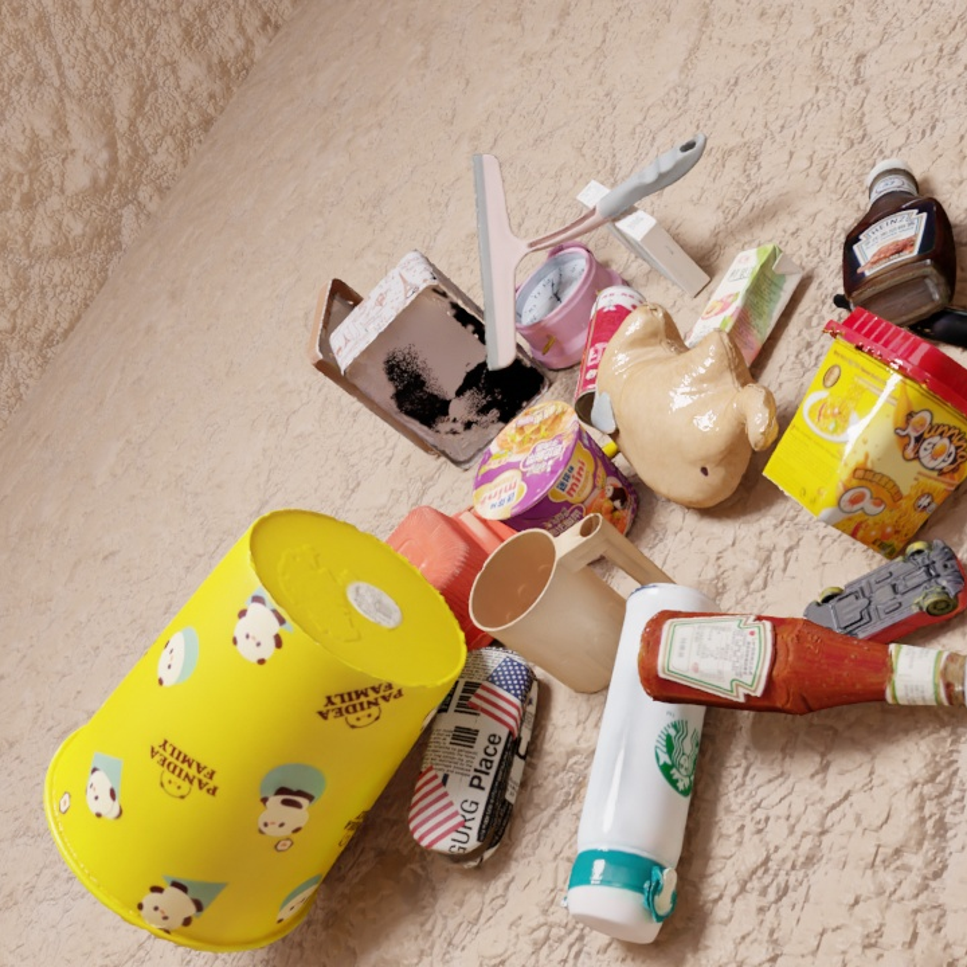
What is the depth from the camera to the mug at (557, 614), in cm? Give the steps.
Edge pixels: (473, 580), (612, 669)
Physical size across the line of sight ≈ 12.0 cm
Size in the image = √((612 - 473)² + (669 - 580)²) = 165 px
Focal length ≈ 1230 px
Distance from the camera = focal length × physical size / size in the image = 1230 × 12.0 / 165 = 89.5 cm
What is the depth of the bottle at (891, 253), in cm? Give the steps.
Edge pixels: (899, 160), (899, 326)
Physical size across the line of sight ≈ 12.4 cm
Size in the image = 326 - 160 = 166 px
Distance from the camera = focal length × physical size / size in the image = 1230 × 12.4 / 166 = 91.9 cm
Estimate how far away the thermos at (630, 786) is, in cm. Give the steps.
Edge pixels: (682, 586), (612, 937)
Physical size across the line of sight ≈ 22.8 cm
Size in the image = √((682 - 612)² + (937 - 586)²) = 358 px
Distance from the camera = focal length × physical size / size in the image = 1230 × 22.8 / 358 = 78.3 cm
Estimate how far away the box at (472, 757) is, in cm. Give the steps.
Edge pixels: (506, 649), (448, 860)
Physical size across the line of sight ≈ 15.9 cm
Size in the image = √((506 - 448)² + (860 - 649)²) = 219 px
Distance from the camera = focal length × physical size / size in the image = 1230 × 15.9 / 219 = 89.3 cm
